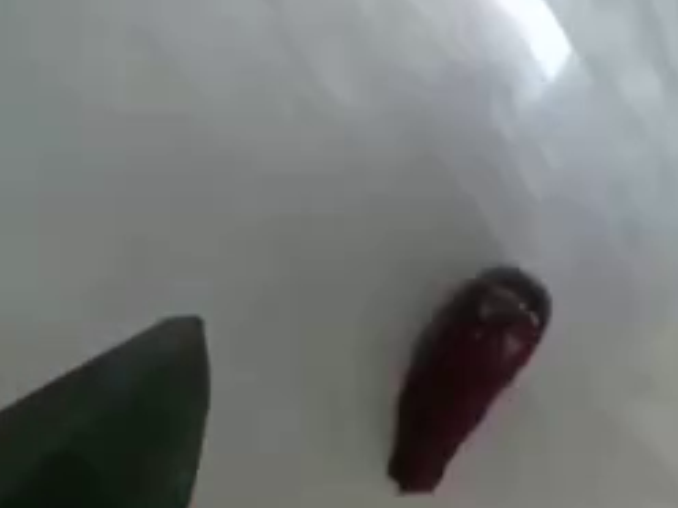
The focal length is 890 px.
### What would you say the width of the small dark purple vegetable at x=468, y=375 is, in centimeters? Leave out the unit.
2.3

### Measure the small dark purple vegetable at x=468, y=375 for me, longest side. (Unit: centimeters) Leave out the unit.
5.6

### Estimate the camera's range to the small dark purple vegetable at x=468, y=375. (Unit: centimeters) Leave out the unit.
19.5

